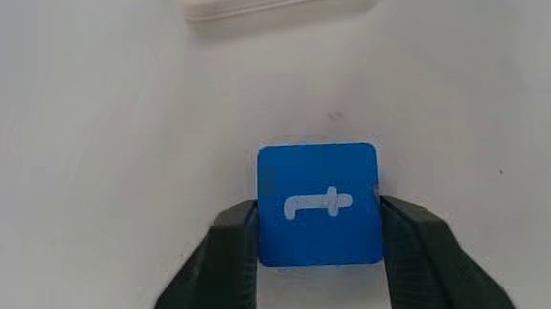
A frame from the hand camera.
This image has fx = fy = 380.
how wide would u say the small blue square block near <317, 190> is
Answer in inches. It measures about 1.2 in.
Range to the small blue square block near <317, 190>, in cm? Estimated at 9.8 cm.
